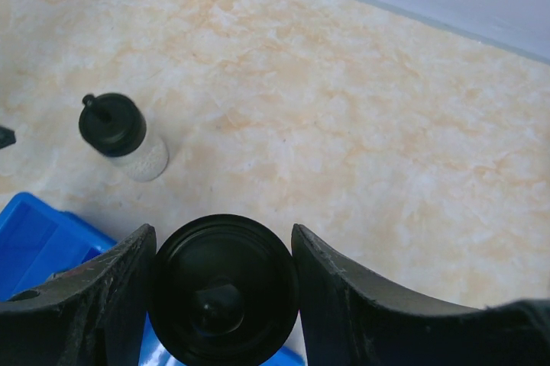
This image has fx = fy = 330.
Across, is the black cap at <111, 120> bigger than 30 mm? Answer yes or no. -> yes
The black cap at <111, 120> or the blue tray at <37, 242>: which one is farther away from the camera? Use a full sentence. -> Out of the black cap at <111, 120> and the blue tray at <37, 242>, the one further from the camera is the blue tray.
